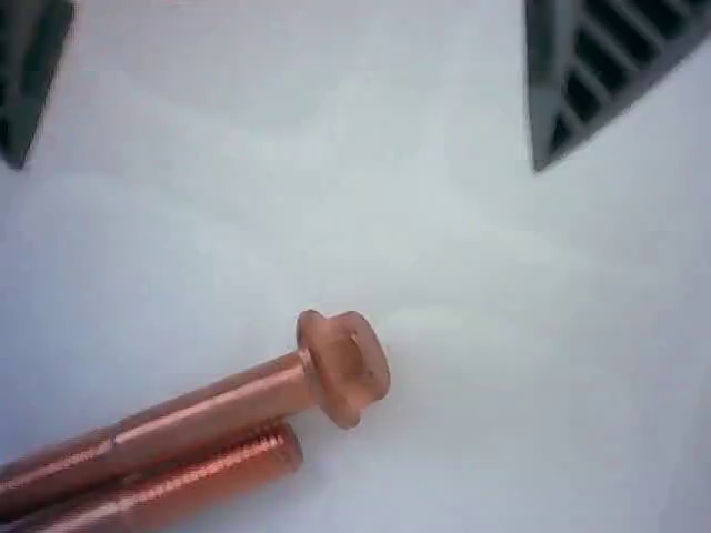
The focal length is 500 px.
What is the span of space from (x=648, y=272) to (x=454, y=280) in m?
0.077

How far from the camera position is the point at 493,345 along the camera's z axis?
0.658 feet

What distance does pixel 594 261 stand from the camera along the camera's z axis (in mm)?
203

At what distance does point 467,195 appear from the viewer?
0.203 meters

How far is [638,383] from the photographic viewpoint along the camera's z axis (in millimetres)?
201

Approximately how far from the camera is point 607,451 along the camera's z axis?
0.649 ft

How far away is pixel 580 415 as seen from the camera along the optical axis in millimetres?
199

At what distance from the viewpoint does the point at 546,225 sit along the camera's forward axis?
204mm

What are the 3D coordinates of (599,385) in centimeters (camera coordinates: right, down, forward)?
(9.7, 4.8, 20.0)

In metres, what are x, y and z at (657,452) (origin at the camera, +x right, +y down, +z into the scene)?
(0.119, 0.073, 0.198)

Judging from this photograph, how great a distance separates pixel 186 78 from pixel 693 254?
0.218 metres

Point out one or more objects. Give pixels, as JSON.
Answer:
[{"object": "bolts", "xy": [201, 406]}]

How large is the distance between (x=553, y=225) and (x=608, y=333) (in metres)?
0.048

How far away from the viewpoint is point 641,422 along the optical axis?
19.9 cm

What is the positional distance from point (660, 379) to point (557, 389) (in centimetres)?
4.2
